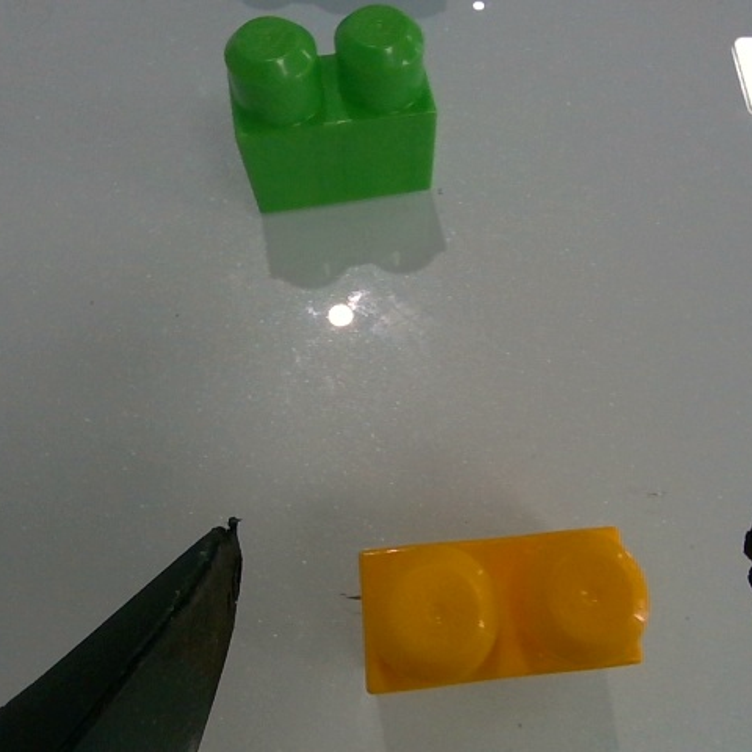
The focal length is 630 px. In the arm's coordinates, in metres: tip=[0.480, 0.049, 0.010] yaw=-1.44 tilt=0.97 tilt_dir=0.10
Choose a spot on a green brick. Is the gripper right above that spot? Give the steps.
Green brick: pixel (332, 110)
Where the gripper would land: (454, 551)
Error right in the image: about -0.036 m
Error up in the image: about 0.135 m
Image right, in the arm's axes = (cos(yaw), sin(yaw)) = (cos(-1.44), sin(-1.44)) = (0.130, -0.991)
Image up, in the arm's axes = (-sin(yaw), cos(yaw)) = (0.991, 0.130)
Move = error right * image right + error up * image up = -0.036 * (0.130, -0.991) + 0.135 * (0.991, 0.130) = (0.129, 0.053) m
Goal = tip + move = (0.480, 0.049) + (0.129, 0.053) = (0.609, 0.102) m
Length of the move = sqrt(0.129^2 + 0.053^2) = 0.139 m
Lined up (within 0.02 m)? 0.139 >= 0.02, so no
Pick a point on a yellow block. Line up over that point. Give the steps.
Yellow block: pixel (503, 608)
Where the gripper would land: (454, 551)
Error right in the image: about 0.012 m
Error up in the image: about -0.010 m
Image right, in the arm's axes = (cos(yaw), sin(yaw)) = (cos(-1.44), sin(-1.44)) = (0.130, -0.991)
Image up, in the arm's axes = (-sin(yaw), cos(yaw)) = (0.991, 0.130)
Move = error right * image right + error up * image up = 0.012 * (0.130, -0.991) + (-0.010) * (0.991, 0.130) = (-0.008, -0.013) m
Goal = tip + move = (0.480, 0.049) + (-0.008, -0.013) = (0.472, 0.036) m
Length of the move = sqrt((-0.008)^2 + (-0.013)^2) = 0.015 m
Lined up before the move (within 0.02 m)? 0.015 < 0.02, so yes
